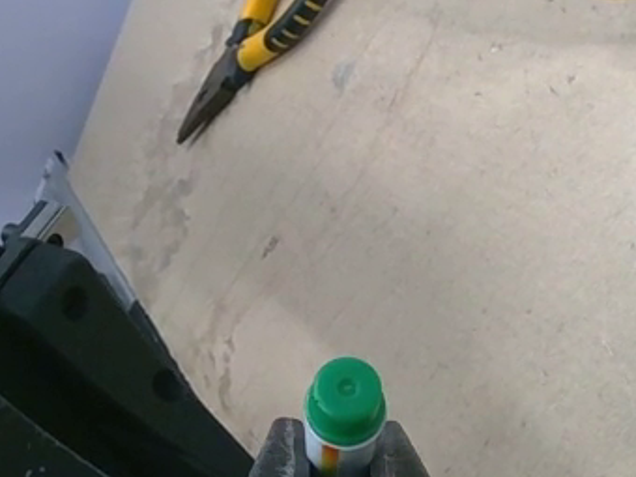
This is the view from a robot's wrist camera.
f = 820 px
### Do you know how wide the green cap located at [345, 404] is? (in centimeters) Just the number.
1.1

